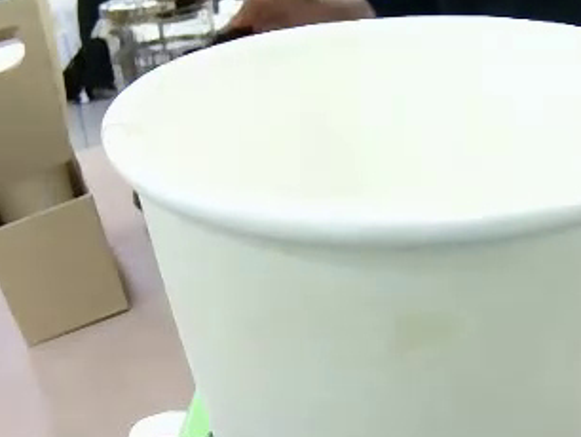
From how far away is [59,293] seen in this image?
1.529 feet

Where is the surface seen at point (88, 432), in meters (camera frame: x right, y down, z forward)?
(-0.118, 0.122, 0.376)

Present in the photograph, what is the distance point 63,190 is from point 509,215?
0.544 m

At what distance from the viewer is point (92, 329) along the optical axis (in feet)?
1.564

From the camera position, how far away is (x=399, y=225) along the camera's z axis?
2.38 inches

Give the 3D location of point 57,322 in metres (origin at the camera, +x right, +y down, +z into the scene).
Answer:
(-0.167, 0.074, 0.473)

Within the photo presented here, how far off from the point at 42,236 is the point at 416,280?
42.0 cm

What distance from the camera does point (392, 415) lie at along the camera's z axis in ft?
0.242

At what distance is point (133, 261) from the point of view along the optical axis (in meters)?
0.558

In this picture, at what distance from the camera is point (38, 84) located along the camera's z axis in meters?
0.498

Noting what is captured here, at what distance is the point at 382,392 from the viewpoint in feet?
0.236

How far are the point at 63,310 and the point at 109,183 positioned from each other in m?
0.277

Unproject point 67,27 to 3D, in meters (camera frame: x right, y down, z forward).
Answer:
(-1.957, -1.595, 5.609)

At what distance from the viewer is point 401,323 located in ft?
0.219

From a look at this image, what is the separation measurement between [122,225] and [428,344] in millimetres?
583

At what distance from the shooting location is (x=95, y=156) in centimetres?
81.2

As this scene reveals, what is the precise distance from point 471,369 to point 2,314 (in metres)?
0.509
